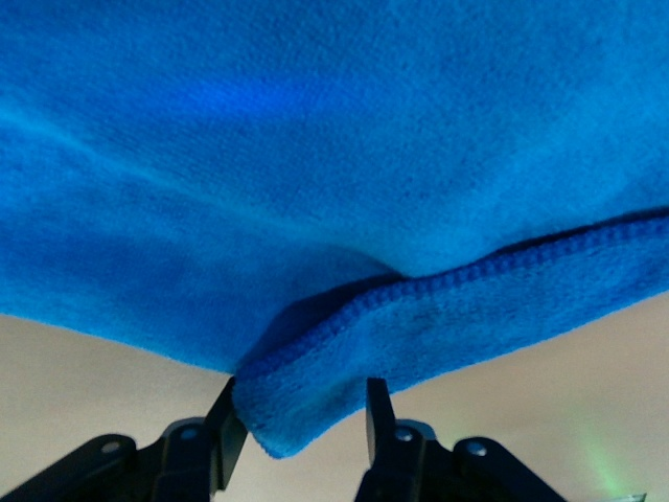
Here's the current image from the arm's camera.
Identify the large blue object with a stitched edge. It is a soft cloth, likely a towel.
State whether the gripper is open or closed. The gripper is open.
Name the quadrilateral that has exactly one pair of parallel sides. It is called a trapezoid, or a trapezium in British English.
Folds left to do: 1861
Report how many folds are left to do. There are 1861 folds left to do.
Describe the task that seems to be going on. The gripper seems to be handling a cloth, perhaps to pick it up or fold it.
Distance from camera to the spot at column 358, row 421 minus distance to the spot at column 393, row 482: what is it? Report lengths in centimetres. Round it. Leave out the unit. 12
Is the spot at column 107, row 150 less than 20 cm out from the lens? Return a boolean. True
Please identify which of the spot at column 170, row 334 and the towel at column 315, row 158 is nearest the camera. towel at column 315, row 158
